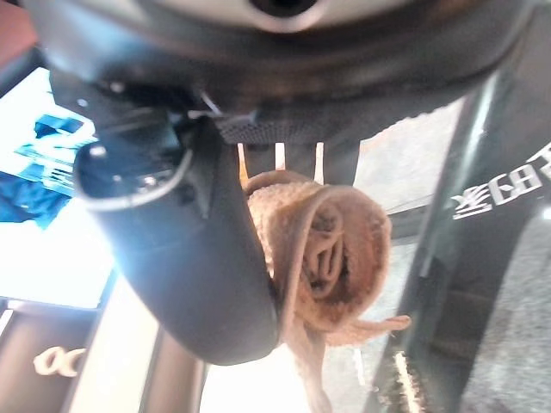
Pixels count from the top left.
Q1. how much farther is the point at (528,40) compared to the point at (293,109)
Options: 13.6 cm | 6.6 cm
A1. 13.6 cm

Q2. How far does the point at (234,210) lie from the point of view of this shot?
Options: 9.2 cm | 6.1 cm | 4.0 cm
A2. 6.1 cm

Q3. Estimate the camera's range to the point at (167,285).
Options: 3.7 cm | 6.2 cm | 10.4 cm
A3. 6.2 cm

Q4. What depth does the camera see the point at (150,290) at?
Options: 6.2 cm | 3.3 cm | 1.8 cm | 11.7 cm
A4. 6.2 cm

